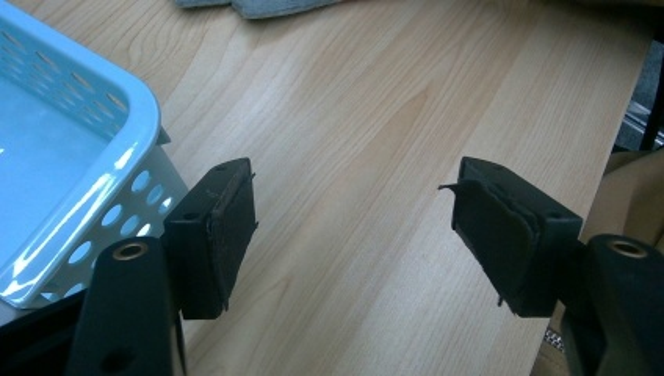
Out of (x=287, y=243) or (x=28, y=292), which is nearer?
(x=28, y=292)

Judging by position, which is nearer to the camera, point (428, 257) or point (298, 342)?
point (298, 342)

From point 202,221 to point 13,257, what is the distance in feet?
0.180

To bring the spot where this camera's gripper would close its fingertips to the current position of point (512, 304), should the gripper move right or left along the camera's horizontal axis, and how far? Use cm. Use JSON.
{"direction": "right", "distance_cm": 3.8}

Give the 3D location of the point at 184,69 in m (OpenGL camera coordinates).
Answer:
(-0.089, 0.071, -0.203)

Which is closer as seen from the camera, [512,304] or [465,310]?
[512,304]

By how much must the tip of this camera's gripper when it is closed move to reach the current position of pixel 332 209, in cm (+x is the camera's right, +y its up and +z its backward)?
(-0.4, -1.6, -7.6)

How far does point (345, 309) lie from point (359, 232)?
0.129 feet

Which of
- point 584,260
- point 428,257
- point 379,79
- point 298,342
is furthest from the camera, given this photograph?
point 379,79

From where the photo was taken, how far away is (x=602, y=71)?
0.243 metres

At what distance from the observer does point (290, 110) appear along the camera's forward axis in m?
0.202

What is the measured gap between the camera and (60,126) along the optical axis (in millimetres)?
181

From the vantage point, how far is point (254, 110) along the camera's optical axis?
0.653ft

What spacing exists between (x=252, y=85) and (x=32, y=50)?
0.343ft

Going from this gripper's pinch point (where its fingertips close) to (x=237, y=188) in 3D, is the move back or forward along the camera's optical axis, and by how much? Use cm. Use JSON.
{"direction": "back", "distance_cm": 1.8}

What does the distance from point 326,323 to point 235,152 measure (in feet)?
0.335

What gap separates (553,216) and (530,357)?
0.137m

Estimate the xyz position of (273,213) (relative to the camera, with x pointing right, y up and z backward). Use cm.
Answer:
(-3.1, -1.3, -17.9)

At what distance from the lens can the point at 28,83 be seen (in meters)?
0.166

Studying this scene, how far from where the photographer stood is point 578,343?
6.3 cm

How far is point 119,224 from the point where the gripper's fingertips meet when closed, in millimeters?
88

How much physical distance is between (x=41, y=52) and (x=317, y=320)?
0.151m

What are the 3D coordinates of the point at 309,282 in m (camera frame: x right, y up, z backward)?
(-0.011, -0.047, -0.169)

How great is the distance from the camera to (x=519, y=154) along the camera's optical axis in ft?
0.689

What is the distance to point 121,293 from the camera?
5.9 centimetres

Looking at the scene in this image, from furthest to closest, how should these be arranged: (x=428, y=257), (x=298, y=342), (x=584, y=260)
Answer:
(x=428, y=257) > (x=298, y=342) > (x=584, y=260)

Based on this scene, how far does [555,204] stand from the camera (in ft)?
0.248
